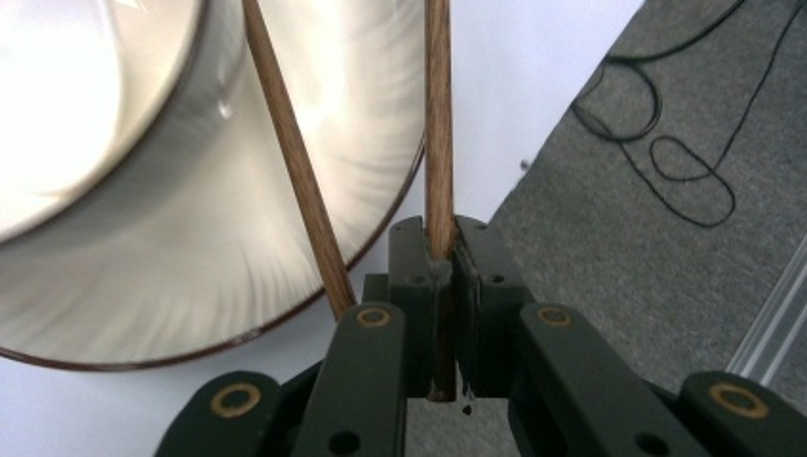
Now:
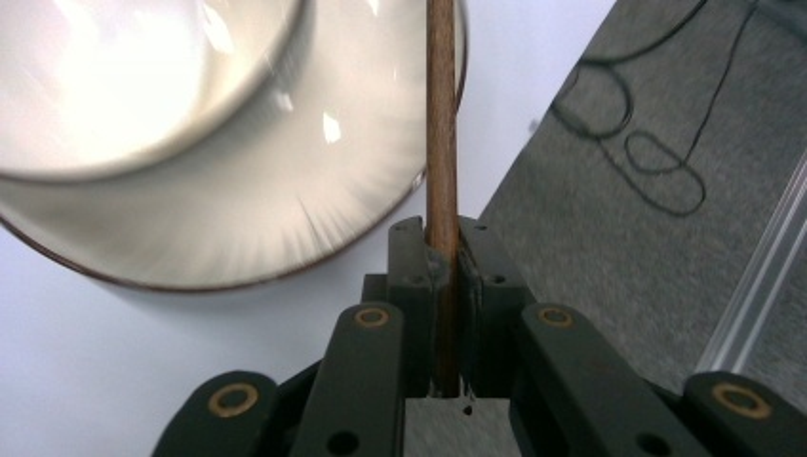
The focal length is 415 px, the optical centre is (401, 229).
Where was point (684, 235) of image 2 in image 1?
[708, 247]
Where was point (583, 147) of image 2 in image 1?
[604, 151]
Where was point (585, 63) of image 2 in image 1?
[611, 61]
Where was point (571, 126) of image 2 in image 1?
[592, 128]
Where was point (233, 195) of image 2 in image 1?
[168, 235]
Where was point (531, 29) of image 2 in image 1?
[528, 45]
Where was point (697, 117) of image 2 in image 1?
[731, 122]
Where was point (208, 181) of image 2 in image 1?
[141, 219]
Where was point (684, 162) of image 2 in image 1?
[713, 170]
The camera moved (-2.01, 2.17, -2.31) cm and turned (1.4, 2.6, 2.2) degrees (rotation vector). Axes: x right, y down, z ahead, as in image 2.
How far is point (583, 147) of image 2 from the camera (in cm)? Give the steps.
Match in image 1: (604, 151)
Lens distortion: small
Corrected for the turn = (604, 151) rotated by (-1.4, -2.6, -2.2) degrees = (577, 156)
Parallax in y = 156 − 147 = 9 px, too small to triangulate
Depth ≈ 87.2 cm
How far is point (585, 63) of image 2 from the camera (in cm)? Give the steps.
Match in image 1: (611, 61)
Lens distortion: small
Corrected for the turn = (611, 61) rotated by (-1.4, -2.6, -2.2) degrees = (580, 69)
Parallax in y = 69 − 63 = 6 px, too small to triangulate
Depth ≈ 89.4 cm
